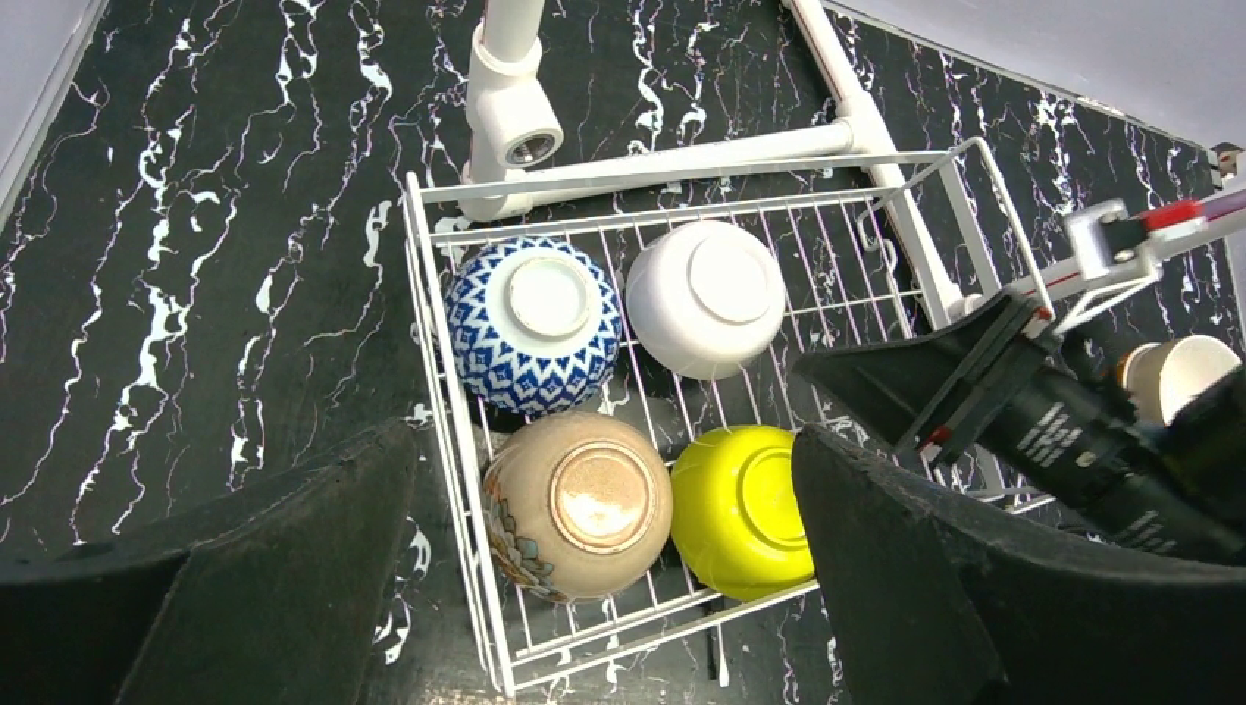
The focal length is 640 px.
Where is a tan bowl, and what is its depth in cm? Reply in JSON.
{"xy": [578, 478], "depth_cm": 33.2}
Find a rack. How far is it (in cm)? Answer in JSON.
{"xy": [663, 608], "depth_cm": 42.8}
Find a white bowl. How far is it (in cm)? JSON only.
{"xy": [703, 293], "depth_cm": 39.3}
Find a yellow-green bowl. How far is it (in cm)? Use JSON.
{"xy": [738, 529], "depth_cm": 36.4}
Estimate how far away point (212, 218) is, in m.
0.414
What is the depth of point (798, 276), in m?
0.539
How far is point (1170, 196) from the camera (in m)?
0.721
